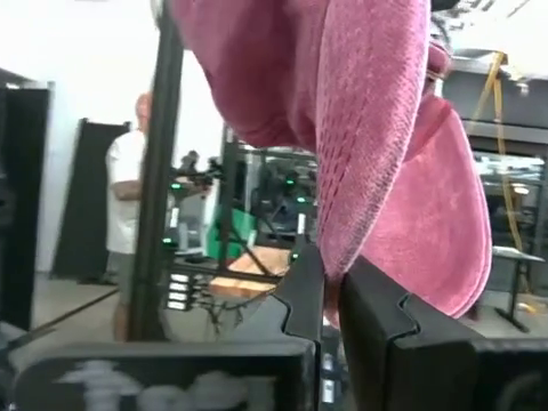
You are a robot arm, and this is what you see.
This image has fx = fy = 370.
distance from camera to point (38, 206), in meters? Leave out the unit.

2.73

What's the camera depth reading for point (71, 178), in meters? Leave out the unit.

3.71

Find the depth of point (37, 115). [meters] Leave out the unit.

2.72

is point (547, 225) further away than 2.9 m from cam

yes

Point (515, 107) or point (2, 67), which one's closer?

point (2, 67)

